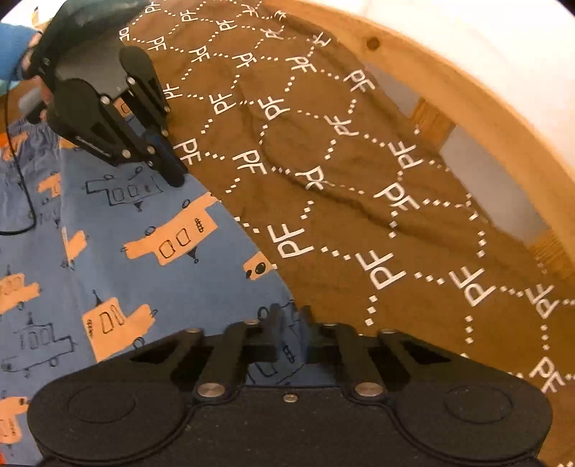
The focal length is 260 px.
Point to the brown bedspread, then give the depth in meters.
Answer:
(359, 198), 0.221 meters

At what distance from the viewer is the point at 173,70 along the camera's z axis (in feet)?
0.876

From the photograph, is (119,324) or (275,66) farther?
(275,66)

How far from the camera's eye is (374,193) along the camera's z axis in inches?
8.84

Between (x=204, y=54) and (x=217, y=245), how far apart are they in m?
0.276

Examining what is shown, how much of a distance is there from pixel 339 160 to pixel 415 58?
153mm

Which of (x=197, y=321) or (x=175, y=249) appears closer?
(x=197, y=321)

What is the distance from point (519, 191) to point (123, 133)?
34.8 centimetres

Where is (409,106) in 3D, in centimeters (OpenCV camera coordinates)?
(13.1, -15.6, 24.8)

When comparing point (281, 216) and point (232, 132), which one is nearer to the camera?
point (281, 216)

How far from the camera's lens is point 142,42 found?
249 millimetres

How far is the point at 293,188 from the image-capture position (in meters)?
0.232

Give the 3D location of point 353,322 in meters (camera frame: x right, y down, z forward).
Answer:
(0.039, 0.048, 0.163)

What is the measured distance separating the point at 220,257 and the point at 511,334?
222 millimetres

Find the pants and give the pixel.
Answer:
(126,252)

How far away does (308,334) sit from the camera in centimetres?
9.7

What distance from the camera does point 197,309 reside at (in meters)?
0.165

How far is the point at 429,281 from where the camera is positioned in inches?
7.10

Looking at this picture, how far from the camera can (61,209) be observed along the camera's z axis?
182mm
